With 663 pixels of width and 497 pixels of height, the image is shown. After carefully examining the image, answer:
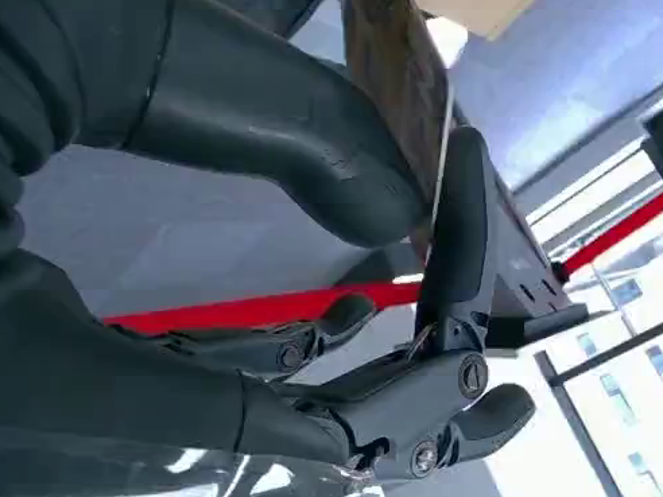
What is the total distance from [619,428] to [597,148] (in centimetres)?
186.3

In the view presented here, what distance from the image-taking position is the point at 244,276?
315.0 centimetres

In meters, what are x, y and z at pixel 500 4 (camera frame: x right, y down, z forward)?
(0.177, -0.257, 0.591)

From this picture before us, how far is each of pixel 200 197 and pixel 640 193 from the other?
2.862 metres

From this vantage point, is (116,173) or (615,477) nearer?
(116,173)

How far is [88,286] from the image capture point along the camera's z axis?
8.403 ft

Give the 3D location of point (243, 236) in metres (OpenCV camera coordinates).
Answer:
(-0.381, -0.054, 2.718)

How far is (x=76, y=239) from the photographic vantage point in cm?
221.8

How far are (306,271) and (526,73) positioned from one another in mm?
1724

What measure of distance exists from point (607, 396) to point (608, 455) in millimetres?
398

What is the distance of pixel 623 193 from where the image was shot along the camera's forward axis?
3663 mm

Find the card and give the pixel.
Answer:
(395,73)

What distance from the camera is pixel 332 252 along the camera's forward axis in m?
3.362

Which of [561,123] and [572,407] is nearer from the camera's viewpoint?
[561,123]

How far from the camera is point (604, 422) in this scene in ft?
12.153

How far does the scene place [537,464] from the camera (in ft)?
10.994

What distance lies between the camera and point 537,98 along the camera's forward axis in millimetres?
2618

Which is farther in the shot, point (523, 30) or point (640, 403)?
point (640, 403)
